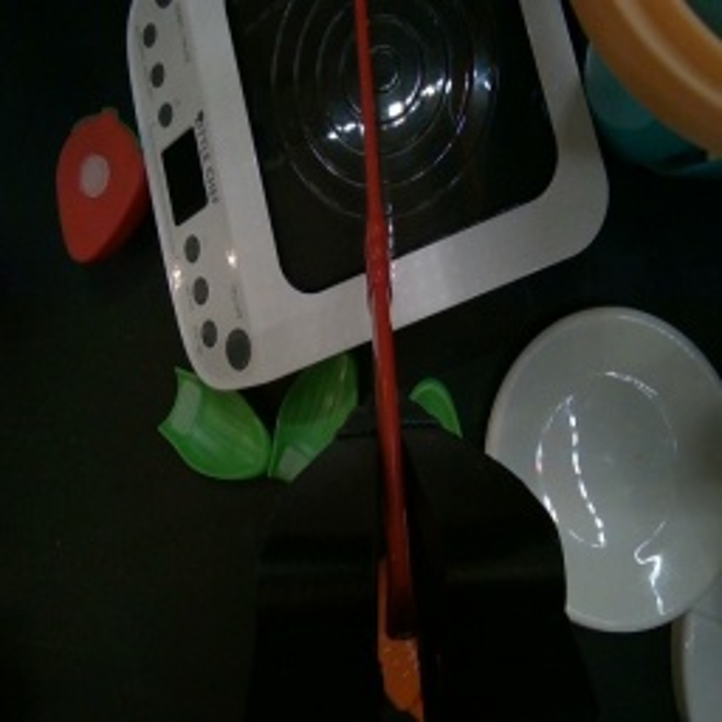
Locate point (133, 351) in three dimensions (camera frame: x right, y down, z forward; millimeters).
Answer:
(-112, -3, 214)

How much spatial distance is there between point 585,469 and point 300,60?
0.174 meters

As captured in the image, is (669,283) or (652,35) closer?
(652,35)

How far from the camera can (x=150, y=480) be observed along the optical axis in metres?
0.210

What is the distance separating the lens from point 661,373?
0.599 feet

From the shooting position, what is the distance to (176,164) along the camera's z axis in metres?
0.182

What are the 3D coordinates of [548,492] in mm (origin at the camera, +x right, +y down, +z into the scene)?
(78, 42, 186)

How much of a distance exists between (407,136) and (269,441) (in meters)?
0.114

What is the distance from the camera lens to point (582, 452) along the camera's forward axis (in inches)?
7.33

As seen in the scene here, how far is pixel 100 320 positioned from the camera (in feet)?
0.713

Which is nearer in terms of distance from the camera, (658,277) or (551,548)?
(551,548)

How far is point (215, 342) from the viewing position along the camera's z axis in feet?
0.583

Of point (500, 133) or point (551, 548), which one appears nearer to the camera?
point (551, 548)

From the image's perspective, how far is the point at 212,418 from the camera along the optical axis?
0.200 meters

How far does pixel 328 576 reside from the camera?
0.232 feet

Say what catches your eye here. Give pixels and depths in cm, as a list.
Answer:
- bowl (604,466): 18.5 cm
- scale (328,181): 17.5 cm
- leaf toy (308,421): 19.7 cm

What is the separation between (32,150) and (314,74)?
159 mm

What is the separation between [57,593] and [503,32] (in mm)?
276
